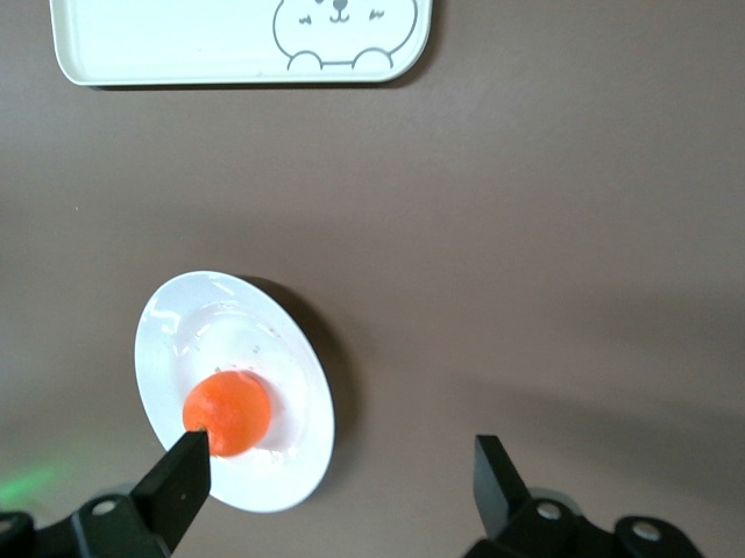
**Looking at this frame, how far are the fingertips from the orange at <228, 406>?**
24 centimetres

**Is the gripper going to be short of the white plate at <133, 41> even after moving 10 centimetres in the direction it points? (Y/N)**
Y

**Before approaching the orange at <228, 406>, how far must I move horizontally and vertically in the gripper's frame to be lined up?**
Left: 11 centimetres, down: 7 centimetres

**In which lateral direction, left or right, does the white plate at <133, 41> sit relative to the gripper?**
Left

